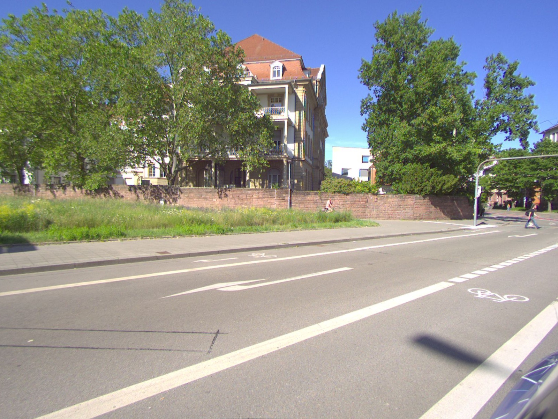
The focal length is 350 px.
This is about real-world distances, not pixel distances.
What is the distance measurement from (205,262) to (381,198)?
25127 millimetres

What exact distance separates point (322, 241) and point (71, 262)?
354 inches

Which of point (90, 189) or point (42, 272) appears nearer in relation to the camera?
point (42, 272)

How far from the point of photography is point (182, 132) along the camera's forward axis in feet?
88.1

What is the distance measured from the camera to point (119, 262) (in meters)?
8.41

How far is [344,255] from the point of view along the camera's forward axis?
1064cm

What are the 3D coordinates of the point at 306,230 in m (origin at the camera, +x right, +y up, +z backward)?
(1.32, -0.98, -17.00)

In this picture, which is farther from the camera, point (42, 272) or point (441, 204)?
point (441, 204)

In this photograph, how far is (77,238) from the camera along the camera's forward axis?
34.1 feet

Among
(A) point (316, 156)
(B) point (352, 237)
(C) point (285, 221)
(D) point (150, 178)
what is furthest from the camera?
(D) point (150, 178)

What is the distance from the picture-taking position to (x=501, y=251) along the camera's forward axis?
12.4m

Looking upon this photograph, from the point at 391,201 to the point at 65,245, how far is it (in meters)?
27.4

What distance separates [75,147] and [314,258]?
103 ft

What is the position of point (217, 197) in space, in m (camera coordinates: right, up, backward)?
(-5.54, 1.06, -30.93)

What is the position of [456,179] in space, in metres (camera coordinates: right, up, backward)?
(15.62, 2.58, -31.75)

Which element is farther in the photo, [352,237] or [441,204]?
[441,204]

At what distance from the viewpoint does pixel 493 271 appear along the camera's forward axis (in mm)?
8523

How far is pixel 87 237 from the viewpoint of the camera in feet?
34.7

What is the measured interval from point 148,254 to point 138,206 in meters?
11.0

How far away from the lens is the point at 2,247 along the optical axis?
8753 millimetres

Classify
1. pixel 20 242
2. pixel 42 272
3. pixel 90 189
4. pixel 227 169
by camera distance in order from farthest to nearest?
pixel 227 169 → pixel 90 189 → pixel 20 242 → pixel 42 272

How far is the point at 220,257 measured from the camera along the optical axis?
9.61m

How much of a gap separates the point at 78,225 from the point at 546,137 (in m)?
93.7
